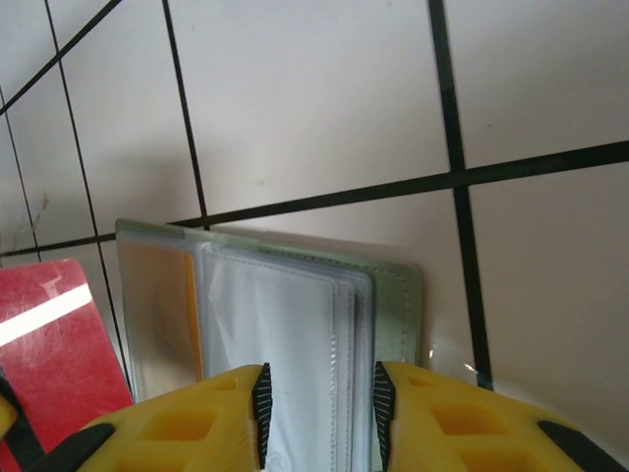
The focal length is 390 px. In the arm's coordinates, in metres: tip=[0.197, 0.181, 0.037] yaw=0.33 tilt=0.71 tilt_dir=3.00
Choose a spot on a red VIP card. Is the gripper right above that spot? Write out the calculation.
Red VIP card: pixel (62, 373)
Spot straight below the gripper: (378, 344)
Error right in the image ≈ -0.082 m
Error up in the image ≈ -0.012 m
Image right, in the arm's axes = (cos(yaw), sin(yaw)) = (cos(0.33), sin(0.33)) = (0.946, 0.324)
Image up, in the arm's axes = (-sin(yaw), cos(yaw)) = (-0.324, 0.946)
Move = error right × image right + error up × image up = -0.082 × (0.946, 0.324) + (-0.012) × (-0.324, 0.946) = (-0.074, -0.038) m
Goal = tip + move = (0.197, 0.181) + (-0.074, -0.038) = (0.123, 0.143) m
Length of the move = √((-0.074)² + (-0.038)²) = 0.083 m
Lined up (within 0.02 m)? 0.083 ≥ 0.02, so no
